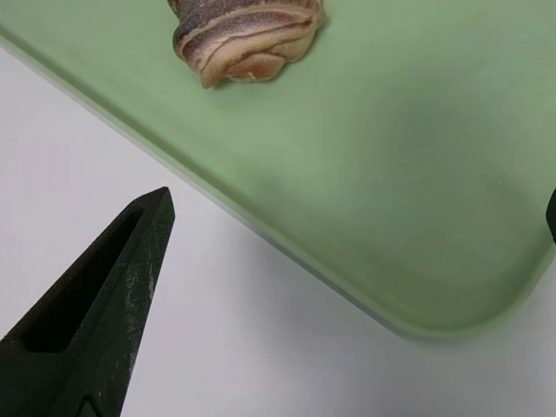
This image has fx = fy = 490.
i need the depth for pixel column 295, row 254
(A) 8 inches (B) 5 inches
(A)

Determine whether the tray near column 433, row 137 is positioned at a distance of less than 20 inches from the camera.
(A) No (B) Yes
(B)

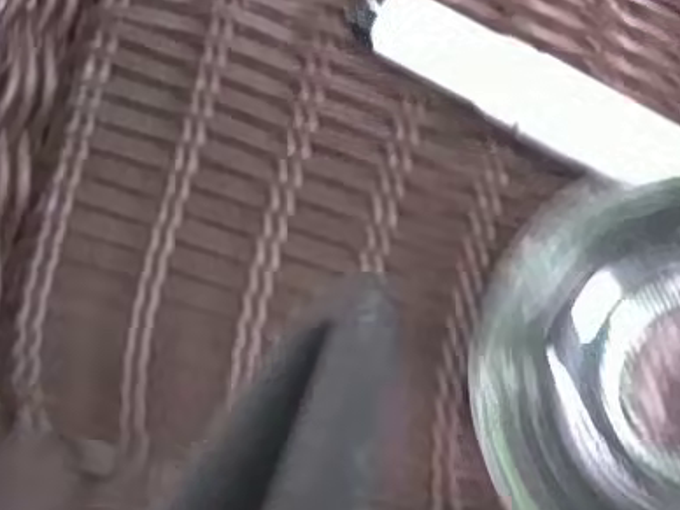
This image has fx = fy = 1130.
i need the depth for the marker near column 538, row 95
(A) 5 inches (B) 10 inches
(B)

Determine whether pixel column 389, row 44 is positioned at a distance of less than 13 inches from the camera.
(A) Yes (B) No
(A)

